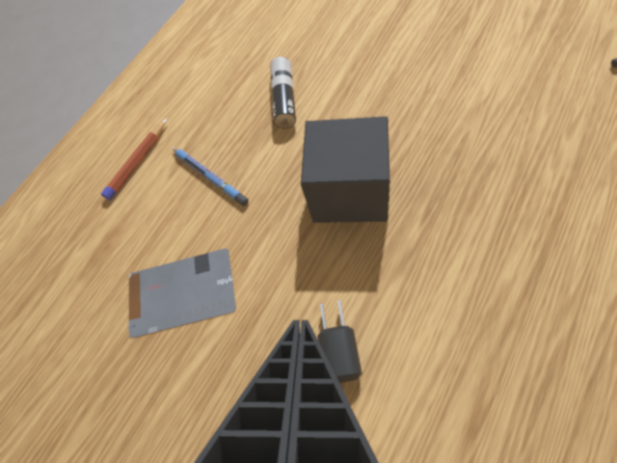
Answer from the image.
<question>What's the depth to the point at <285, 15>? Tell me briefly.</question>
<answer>436 mm, roughly.</answer>
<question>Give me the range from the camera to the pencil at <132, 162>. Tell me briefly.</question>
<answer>371 mm, roughly.</answer>
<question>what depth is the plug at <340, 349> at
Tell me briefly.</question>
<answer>I'd estimate 261 mm.</answer>
